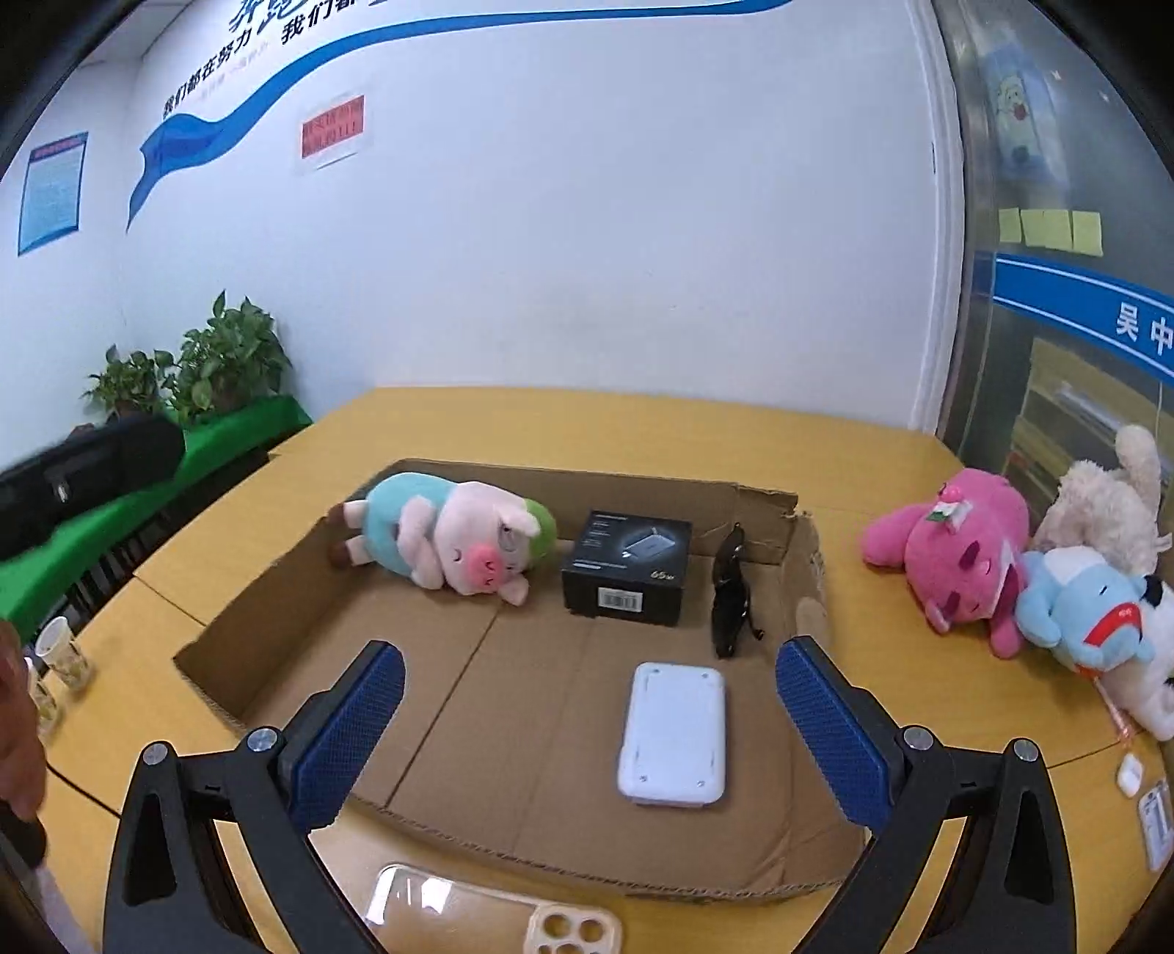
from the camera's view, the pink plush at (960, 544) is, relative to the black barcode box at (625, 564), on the right.
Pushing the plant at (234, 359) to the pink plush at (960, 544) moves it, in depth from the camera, closer
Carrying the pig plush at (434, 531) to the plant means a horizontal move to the left in the frame.
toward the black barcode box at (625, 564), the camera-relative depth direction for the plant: closer
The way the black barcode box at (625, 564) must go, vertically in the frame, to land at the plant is up.
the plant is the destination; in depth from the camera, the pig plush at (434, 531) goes farther
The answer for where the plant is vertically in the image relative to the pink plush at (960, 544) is up.
